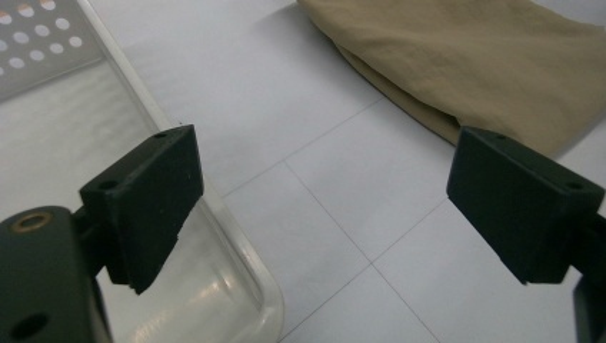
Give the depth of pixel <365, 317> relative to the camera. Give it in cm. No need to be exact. Approximately 17 centimeters.
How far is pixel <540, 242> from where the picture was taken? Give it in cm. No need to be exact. Roughly 7 centimeters from the viewpoint.
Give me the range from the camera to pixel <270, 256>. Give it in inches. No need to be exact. Its depth is about 7 inches.
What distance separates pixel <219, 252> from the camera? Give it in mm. About 184 millimeters.
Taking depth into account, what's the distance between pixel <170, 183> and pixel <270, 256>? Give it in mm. It's about 114 millimeters.
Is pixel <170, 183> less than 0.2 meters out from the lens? yes
